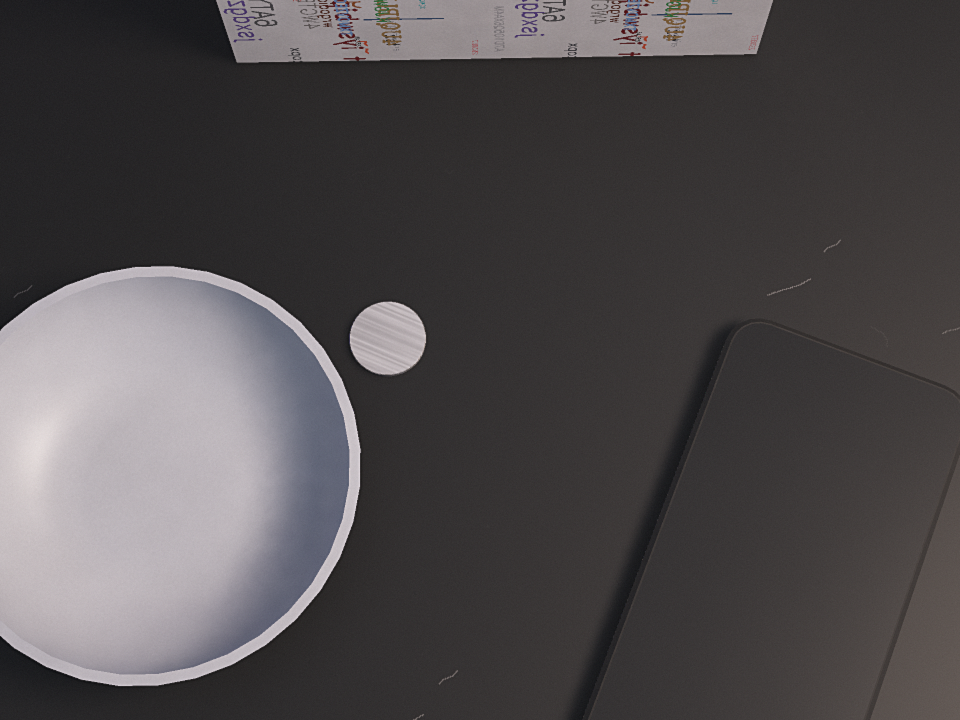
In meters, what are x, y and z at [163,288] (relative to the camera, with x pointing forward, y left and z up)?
(0.522, 0.090, 0.020)

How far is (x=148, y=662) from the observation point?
19.64 inches

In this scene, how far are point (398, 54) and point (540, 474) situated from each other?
0.14 m

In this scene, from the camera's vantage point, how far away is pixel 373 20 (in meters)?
0.54

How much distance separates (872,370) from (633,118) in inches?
4.19

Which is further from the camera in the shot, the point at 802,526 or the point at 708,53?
the point at 708,53

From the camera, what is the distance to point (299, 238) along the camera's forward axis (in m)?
0.55

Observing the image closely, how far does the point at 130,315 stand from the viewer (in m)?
0.53

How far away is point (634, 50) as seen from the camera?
56.2cm

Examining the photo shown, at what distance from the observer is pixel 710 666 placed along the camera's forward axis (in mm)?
508

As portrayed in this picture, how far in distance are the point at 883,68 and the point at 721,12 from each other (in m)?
0.06

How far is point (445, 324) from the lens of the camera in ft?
1.79

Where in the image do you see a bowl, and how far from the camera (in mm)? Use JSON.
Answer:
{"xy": [166, 475], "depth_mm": 529}

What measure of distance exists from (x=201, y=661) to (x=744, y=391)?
172 millimetres

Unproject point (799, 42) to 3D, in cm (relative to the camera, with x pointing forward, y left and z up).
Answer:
(56.7, -9.9, 9.8)

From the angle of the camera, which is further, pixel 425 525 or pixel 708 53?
pixel 708 53

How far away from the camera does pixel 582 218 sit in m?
0.55
